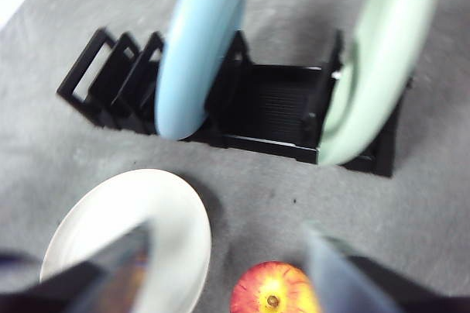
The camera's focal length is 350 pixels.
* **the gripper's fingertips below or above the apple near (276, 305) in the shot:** Above.
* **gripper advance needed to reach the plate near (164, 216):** 22.6 centimeters.
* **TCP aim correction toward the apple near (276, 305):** 3.6 centimeters to the right, 12.0 centimeters down.
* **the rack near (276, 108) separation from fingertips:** 29.4 centimeters.
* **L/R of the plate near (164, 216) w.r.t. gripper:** Left.
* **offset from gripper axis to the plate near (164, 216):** 7.1 centimeters to the left, 12.7 centimeters down.
